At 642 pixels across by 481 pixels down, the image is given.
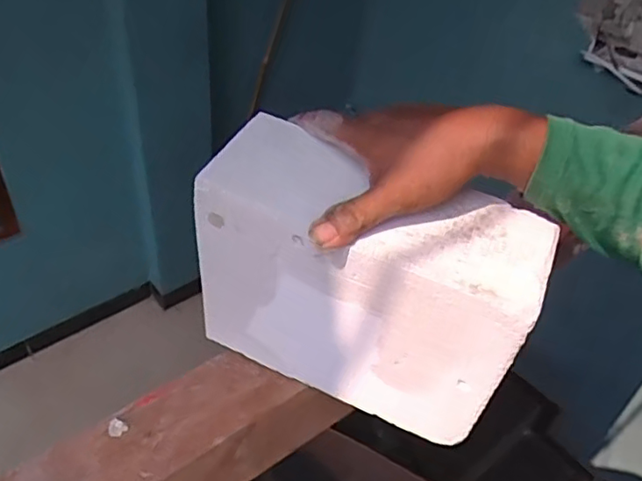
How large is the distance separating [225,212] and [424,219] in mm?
143

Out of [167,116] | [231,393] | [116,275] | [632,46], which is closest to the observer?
[231,393]

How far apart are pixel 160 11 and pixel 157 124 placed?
45.3cm

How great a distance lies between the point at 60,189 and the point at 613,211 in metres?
2.206

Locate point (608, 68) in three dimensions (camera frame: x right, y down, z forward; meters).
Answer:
(0.965, -0.579, 2.014)

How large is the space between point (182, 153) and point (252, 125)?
2049 mm

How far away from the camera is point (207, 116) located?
7.756 feet

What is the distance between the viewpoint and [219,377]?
22.27 inches

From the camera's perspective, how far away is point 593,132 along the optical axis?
0.400m

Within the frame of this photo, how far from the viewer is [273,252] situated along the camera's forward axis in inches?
17.58

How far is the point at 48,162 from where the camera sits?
85.99 inches

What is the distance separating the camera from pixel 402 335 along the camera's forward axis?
17.57 inches

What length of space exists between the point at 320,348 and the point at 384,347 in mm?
65

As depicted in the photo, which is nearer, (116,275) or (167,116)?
(167,116)

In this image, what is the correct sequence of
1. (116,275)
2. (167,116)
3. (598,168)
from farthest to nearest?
(116,275) > (167,116) > (598,168)

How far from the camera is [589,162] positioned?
0.389m

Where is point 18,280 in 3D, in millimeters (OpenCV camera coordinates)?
(-1223, 162, 2427)

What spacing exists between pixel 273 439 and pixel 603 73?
1.933 metres

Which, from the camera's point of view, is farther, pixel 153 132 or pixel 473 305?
pixel 153 132

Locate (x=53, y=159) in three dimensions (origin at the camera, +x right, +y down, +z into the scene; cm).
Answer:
(-97.3, -29.6, 218.5)

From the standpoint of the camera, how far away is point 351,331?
471mm

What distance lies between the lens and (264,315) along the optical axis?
507 mm

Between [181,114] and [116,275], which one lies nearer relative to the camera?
[181,114]
